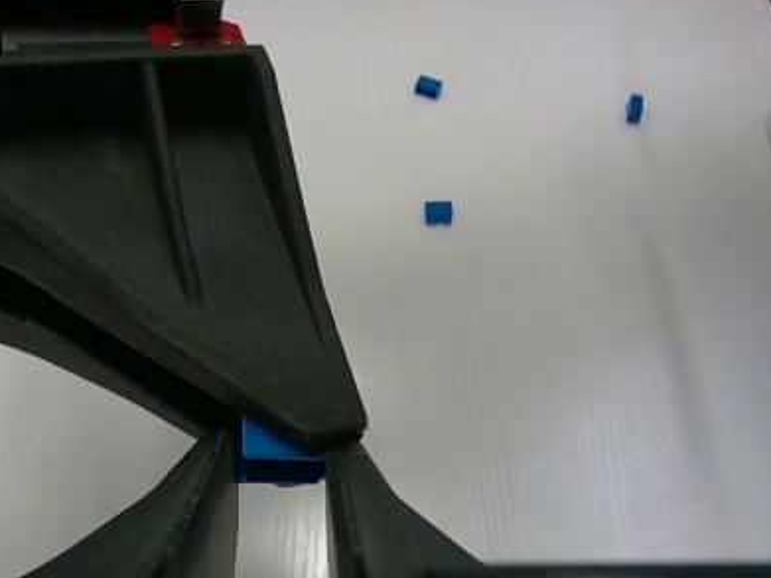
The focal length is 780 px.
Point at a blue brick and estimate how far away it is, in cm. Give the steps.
Pixel: (267, 456)
Edge pixels: (238, 450), (323, 455)
Size in the image = sqrt((323 - 238)^2 + (455 - 450)^2) = 85 px
Real size: about 1.5 cm
Depth = focal length * real size / size in the image = 780 * 1.5 / 85 = 13.8 cm
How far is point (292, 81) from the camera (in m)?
0.511
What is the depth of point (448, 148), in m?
0.480
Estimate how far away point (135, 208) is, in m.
0.144
